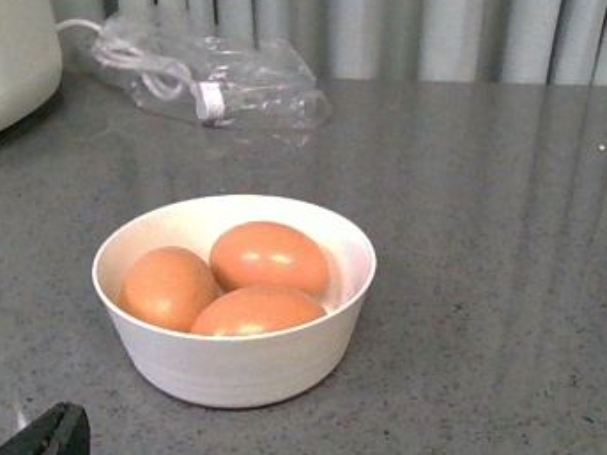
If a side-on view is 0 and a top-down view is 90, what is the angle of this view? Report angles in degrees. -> 28 deg
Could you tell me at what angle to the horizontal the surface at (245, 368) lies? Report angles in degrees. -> 74 deg
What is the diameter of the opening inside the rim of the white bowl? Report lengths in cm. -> 11 centimetres
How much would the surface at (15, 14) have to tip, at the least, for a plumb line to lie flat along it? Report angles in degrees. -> 0 deg
